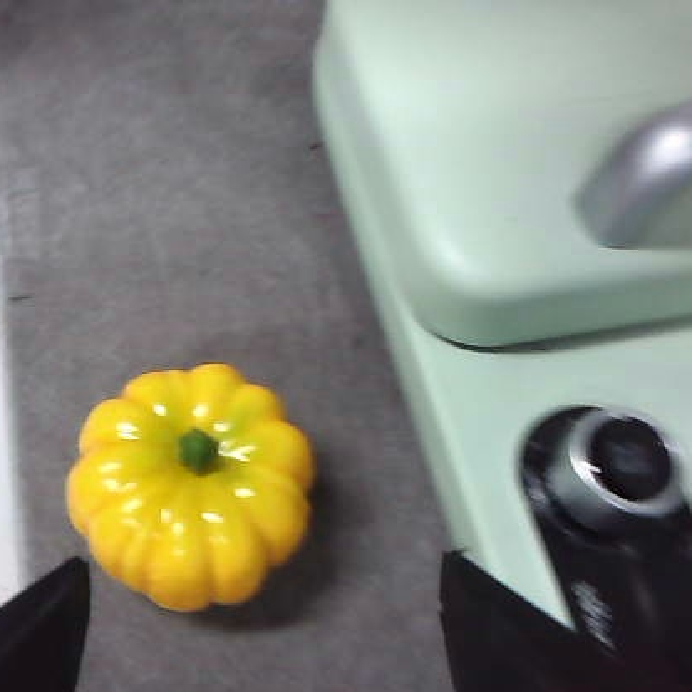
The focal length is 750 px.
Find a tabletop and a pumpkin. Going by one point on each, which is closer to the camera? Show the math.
Tabletop: at (165, 218), depth ≈ 34.5 cm
Pumpkin: at (193, 486), depth ≈ 23.5 cm
Comparison: 23.5 < 34.5
Closer to the camera: pumpkin
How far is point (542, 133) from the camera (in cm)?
25.2
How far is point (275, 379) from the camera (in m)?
0.31
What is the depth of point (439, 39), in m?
0.27
